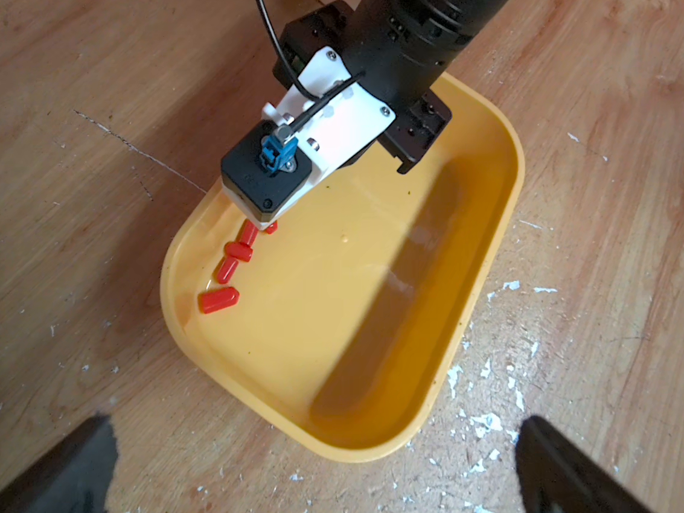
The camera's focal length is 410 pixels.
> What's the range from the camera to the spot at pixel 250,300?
approximately 284 millimetres
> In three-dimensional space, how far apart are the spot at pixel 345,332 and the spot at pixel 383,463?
approximately 79 millimetres
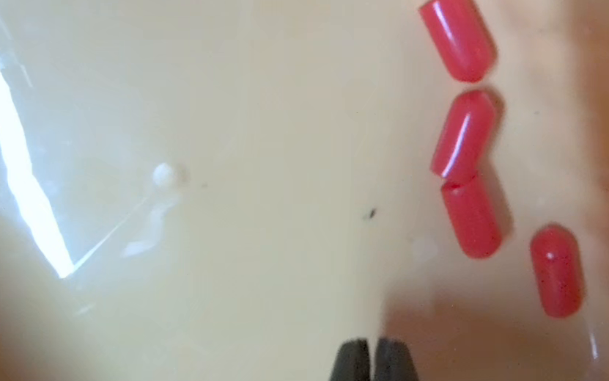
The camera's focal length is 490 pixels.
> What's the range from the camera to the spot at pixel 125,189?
approximately 107 millimetres
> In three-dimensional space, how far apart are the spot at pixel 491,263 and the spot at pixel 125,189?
approximately 79 millimetres
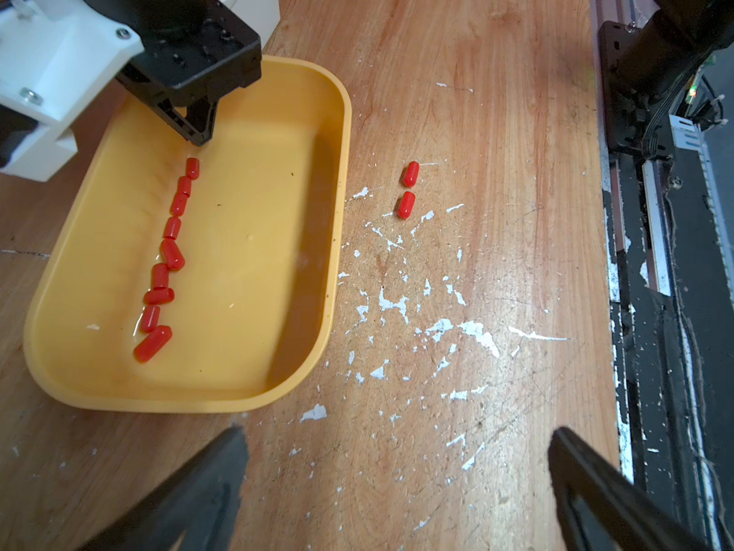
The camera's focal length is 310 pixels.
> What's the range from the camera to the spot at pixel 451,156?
approximately 301 millimetres
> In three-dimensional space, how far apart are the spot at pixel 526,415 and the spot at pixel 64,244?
approximately 325 millimetres
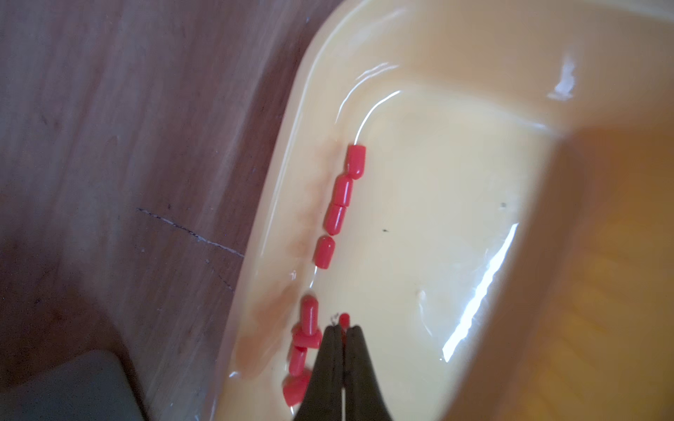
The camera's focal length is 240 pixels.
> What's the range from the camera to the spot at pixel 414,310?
approximately 141 millimetres
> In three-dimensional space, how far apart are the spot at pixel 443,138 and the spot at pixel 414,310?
approximately 95 millimetres
